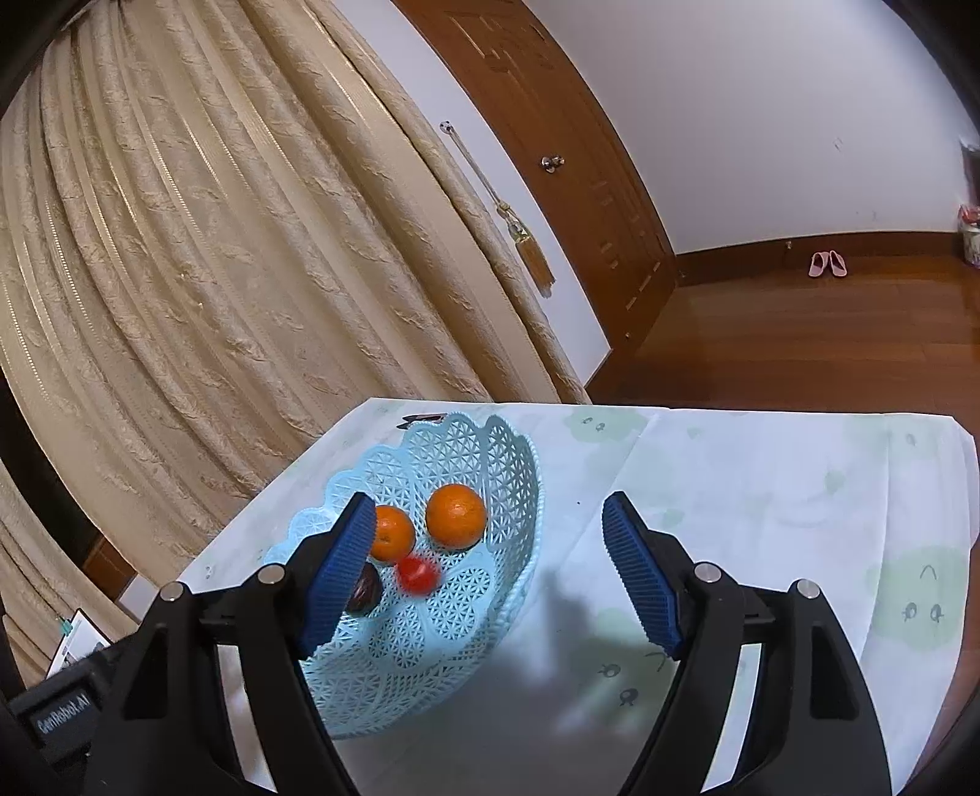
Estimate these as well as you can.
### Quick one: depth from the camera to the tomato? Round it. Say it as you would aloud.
eight inches

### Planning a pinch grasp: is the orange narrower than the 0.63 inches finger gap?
no

